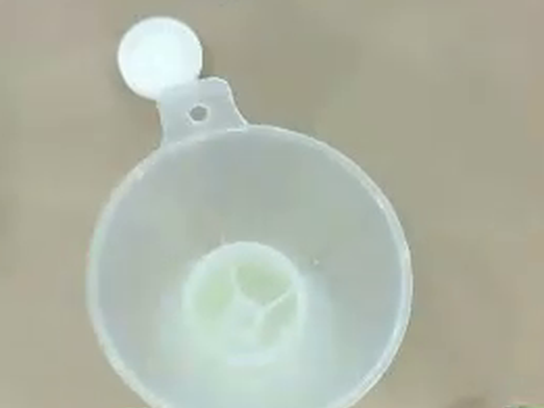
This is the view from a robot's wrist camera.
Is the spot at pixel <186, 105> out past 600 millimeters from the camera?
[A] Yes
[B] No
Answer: B
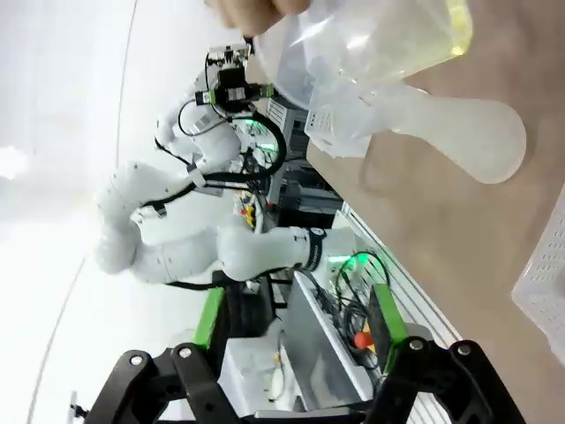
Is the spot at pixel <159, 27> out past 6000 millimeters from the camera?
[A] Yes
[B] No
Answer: B
